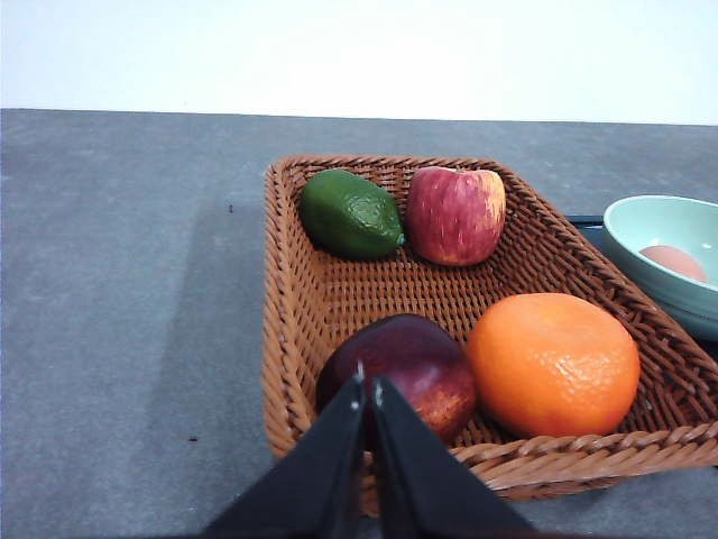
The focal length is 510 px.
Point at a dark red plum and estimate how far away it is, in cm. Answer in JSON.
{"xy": [398, 372], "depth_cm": 20.3}
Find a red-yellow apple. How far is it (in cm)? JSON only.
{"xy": [457, 215], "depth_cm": 33.8}
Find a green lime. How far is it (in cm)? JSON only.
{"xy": [350, 215], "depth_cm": 34.9}
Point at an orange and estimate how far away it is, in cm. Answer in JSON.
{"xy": [552, 362], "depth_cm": 21.7}
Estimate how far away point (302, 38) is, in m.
0.655
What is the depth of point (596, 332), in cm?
22.7
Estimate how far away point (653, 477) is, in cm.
25.1
